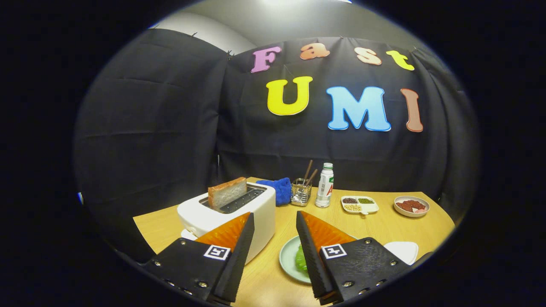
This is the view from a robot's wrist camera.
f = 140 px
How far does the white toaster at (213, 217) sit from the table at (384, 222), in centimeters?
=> roughly 52.9 centimeters
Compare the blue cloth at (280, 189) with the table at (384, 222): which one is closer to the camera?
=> the table
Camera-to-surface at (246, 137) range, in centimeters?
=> roughly 93.7 centimeters
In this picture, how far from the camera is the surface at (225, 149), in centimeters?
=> roughly 103.6 centimeters
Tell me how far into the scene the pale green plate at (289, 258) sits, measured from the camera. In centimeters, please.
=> roughly 23.8 centimeters
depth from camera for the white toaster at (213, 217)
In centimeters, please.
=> roughly 18.1 centimeters
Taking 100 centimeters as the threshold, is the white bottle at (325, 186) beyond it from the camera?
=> no
